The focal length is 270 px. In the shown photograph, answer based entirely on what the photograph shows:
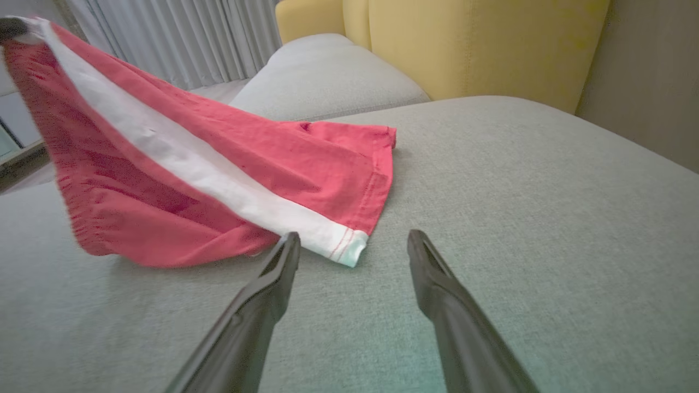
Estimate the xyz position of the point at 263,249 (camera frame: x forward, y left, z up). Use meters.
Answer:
(0.197, 0.063, -0.023)

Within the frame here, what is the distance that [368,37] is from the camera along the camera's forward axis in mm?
1442

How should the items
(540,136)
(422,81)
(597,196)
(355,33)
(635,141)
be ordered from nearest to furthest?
(597,196)
(540,136)
(635,141)
(422,81)
(355,33)

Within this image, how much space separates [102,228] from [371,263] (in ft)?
0.631

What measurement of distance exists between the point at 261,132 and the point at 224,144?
3.9cm

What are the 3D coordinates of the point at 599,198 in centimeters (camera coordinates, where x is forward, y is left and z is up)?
(20.1, -19.3, 1.5)

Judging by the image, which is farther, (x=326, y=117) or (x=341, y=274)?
(x=326, y=117)

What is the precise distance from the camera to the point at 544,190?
215mm

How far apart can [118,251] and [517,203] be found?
30.0 centimetres

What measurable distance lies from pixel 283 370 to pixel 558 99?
0.743 meters

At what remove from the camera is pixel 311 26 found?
7.726 feet

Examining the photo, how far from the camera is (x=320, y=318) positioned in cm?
16.0

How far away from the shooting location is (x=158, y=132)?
19.0 centimetres

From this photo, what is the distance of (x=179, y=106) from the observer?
0.203 m

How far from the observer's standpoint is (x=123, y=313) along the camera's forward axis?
0.582 ft

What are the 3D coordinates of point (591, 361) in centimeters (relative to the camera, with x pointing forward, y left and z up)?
(12.4, -11.6, -6.9)

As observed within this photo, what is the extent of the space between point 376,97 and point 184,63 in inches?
141.85

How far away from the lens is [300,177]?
0.216 m

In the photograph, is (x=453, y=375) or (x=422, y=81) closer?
(x=453, y=375)

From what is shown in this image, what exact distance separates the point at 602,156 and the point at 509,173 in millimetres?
101

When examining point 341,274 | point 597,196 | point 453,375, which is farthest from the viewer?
point 597,196

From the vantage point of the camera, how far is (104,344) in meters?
0.164
